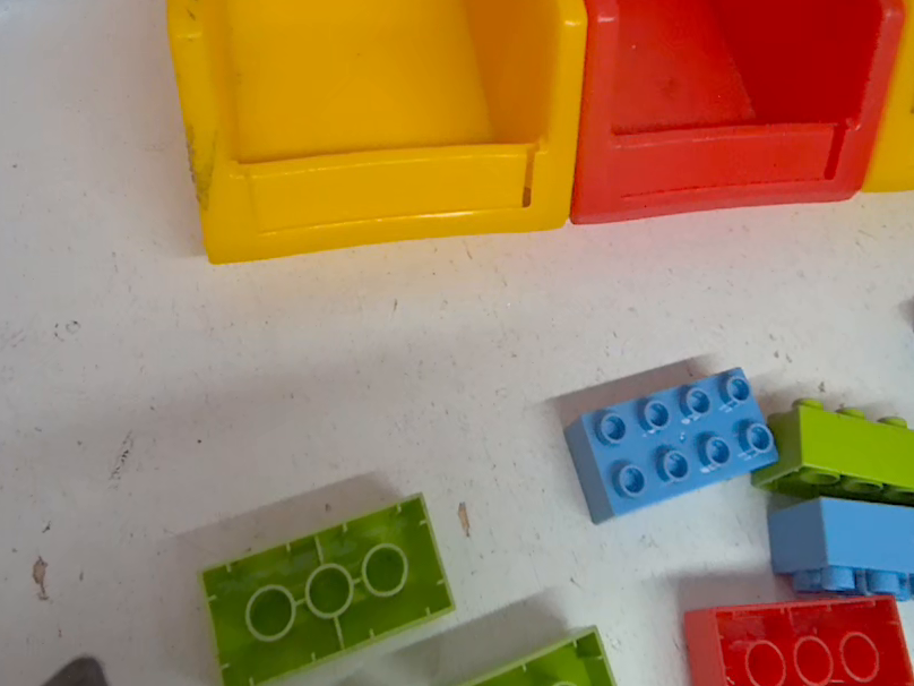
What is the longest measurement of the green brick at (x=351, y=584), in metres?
0.063 m.
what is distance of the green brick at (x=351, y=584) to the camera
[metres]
0.211 m.
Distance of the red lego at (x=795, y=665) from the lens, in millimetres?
226 mm.
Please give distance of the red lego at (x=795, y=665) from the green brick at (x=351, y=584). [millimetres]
134 mm.
